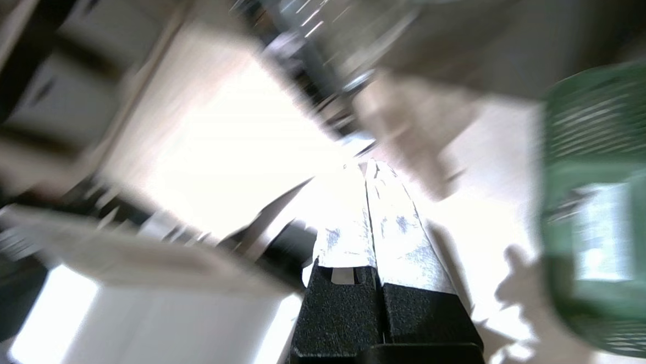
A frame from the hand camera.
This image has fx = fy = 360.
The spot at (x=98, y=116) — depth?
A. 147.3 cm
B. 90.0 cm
A
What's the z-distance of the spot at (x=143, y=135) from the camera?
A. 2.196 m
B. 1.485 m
B
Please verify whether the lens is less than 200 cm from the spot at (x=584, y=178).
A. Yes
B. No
A
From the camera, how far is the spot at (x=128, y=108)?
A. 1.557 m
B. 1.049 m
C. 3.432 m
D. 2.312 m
A
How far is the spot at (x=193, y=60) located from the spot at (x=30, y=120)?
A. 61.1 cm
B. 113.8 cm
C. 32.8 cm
A
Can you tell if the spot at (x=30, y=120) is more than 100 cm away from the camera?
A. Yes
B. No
A
